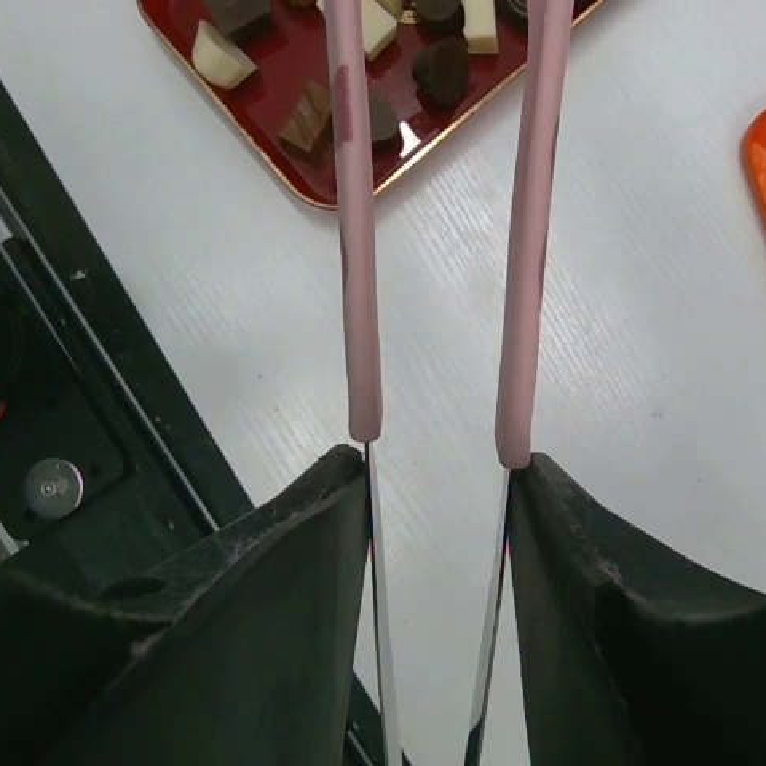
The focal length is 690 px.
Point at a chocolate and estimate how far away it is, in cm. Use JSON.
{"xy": [441, 67], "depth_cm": 32.9}
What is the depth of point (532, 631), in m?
0.110
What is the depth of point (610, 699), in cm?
6.1
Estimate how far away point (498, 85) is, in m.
0.325
